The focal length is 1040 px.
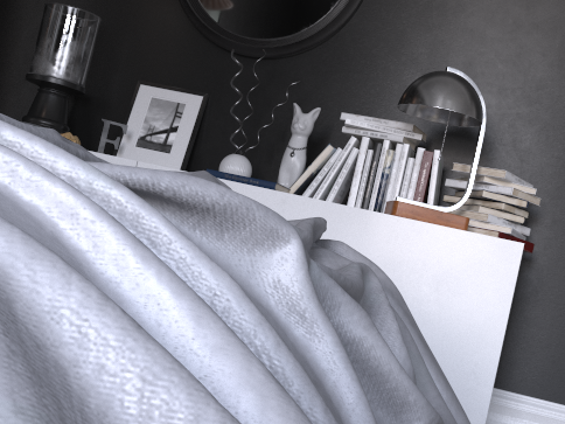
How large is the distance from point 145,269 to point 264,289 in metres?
0.53

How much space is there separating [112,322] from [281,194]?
10.4ft

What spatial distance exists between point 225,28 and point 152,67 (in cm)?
38

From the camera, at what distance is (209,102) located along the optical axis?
4.61 meters

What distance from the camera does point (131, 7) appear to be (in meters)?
4.73

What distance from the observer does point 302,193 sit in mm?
4209

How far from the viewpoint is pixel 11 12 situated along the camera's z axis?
487 centimetres

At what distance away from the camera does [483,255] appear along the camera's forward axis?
3.64 m

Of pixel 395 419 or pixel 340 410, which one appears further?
pixel 395 419

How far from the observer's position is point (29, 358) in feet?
1.99

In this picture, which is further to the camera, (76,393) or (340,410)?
(340,410)

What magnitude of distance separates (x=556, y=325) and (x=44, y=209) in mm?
3653

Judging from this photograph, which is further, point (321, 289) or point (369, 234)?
point (369, 234)

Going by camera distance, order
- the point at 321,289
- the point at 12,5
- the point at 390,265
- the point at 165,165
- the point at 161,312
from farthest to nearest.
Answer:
the point at 12,5 > the point at 165,165 > the point at 390,265 > the point at 321,289 > the point at 161,312

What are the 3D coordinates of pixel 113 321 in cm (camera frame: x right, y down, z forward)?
(-11, 7, 65)

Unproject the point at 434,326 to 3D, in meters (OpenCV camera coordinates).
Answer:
(0.54, 0.40, 3.65)

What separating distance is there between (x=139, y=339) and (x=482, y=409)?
122 inches

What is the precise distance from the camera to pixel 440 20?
4418 millimetres

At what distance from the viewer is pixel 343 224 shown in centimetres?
376

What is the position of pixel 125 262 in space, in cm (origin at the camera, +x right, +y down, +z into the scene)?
(-12, 4, 78)

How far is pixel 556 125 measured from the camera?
14.0 feet

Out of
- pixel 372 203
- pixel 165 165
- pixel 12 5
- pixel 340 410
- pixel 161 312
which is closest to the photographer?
pixel 161 312

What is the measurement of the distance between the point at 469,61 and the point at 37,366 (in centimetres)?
394
